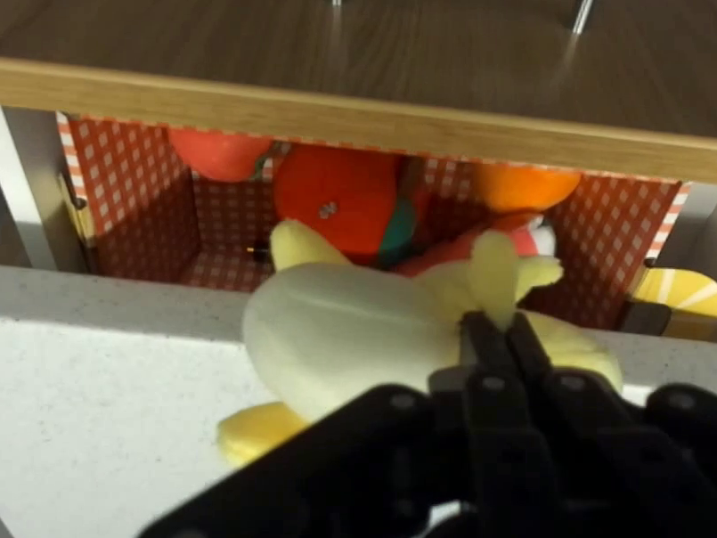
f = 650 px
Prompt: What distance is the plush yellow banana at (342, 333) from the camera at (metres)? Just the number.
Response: 0.179

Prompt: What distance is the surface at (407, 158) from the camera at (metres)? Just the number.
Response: 0.316

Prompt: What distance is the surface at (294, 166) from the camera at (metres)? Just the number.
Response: 0.323

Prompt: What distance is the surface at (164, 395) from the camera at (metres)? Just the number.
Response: 0.290

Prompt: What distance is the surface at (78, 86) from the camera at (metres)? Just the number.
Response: 0.225

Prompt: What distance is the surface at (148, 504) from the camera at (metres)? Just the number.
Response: 0.369

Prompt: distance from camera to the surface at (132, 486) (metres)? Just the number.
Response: 0.356

